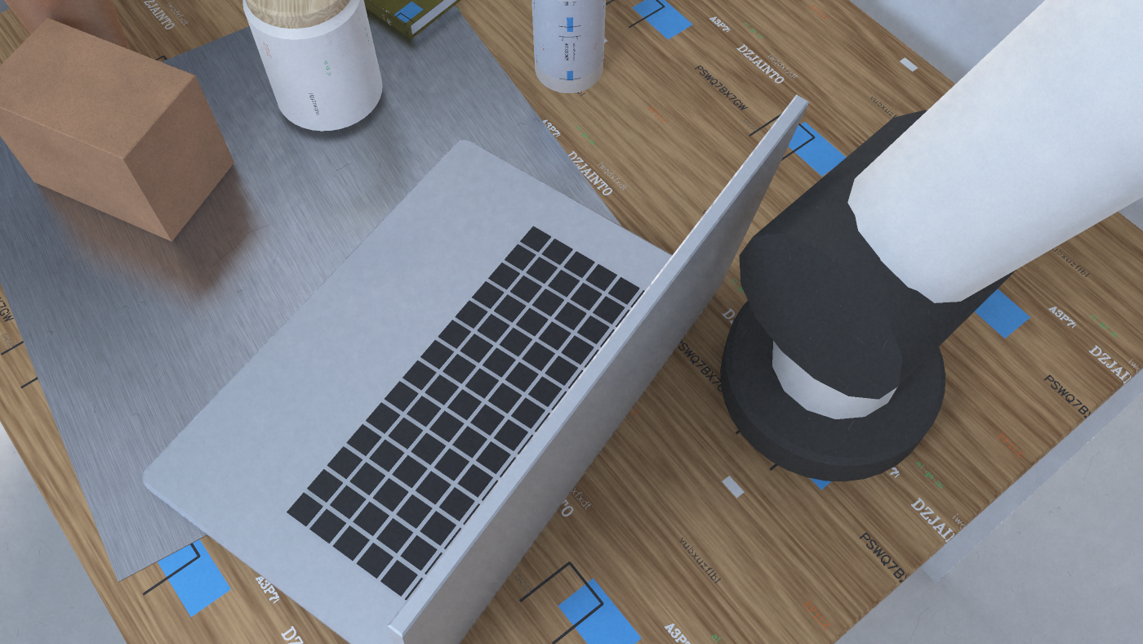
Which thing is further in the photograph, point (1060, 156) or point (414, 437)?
point (414, 437)

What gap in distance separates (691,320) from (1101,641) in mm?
1067

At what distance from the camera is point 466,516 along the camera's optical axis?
2.164 ft

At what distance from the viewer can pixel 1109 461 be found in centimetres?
156.9

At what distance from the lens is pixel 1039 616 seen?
145.7 centimetres

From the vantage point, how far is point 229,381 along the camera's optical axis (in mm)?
707

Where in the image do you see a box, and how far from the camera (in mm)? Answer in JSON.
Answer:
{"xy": [111, 127], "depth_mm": 702}

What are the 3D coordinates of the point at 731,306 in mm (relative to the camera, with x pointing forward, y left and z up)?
(749, -114, 11)

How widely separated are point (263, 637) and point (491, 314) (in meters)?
0.252

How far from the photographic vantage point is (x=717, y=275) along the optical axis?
68.1 centimetres

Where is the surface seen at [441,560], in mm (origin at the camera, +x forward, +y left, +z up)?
(437, 54, -98)

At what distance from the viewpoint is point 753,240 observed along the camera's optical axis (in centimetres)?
55.8

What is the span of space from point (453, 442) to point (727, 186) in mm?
262

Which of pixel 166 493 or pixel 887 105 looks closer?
pixel 166 493

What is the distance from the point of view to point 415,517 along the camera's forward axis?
65.8 cm

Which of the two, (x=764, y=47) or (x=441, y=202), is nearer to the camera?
(x=441, y=202)

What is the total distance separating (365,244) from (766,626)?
14.85 inches

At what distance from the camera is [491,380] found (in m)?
0.705
